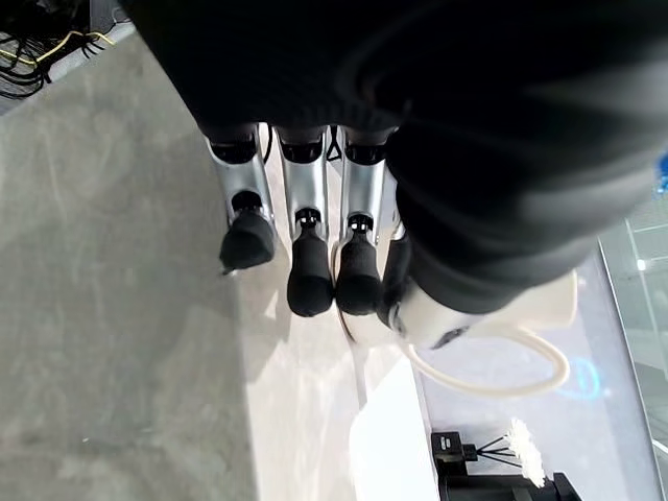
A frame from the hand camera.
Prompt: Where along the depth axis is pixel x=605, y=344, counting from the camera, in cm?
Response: 55.0 cm

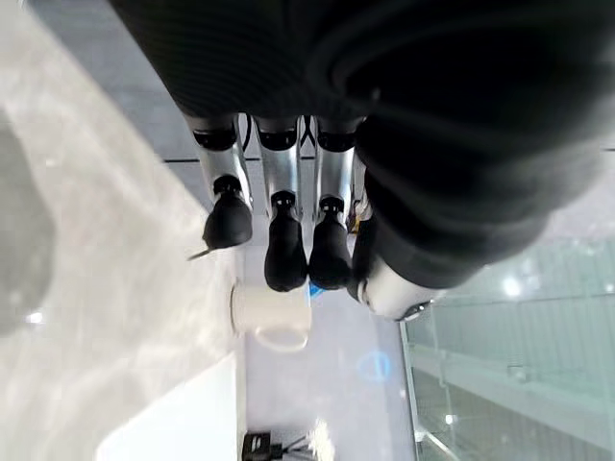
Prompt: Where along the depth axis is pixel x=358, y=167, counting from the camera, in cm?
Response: 13.5 cm

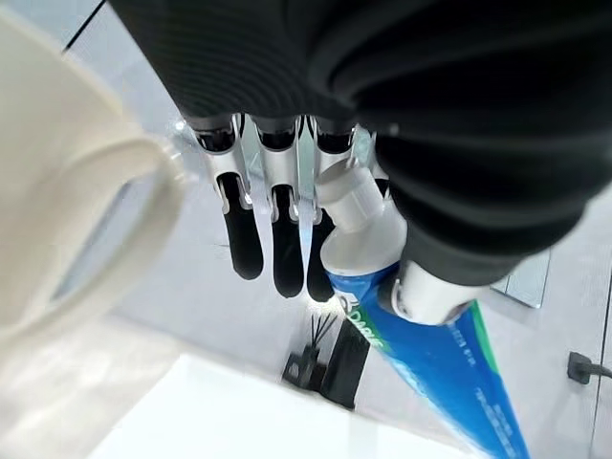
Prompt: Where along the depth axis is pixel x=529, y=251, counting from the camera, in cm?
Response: 6.0 cm

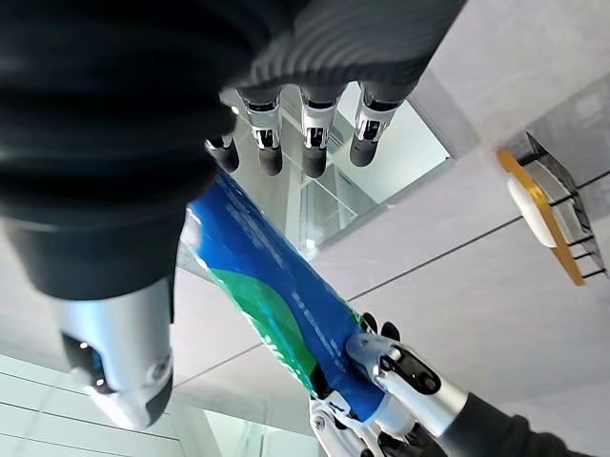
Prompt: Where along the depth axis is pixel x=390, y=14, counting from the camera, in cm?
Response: 7.5 cm

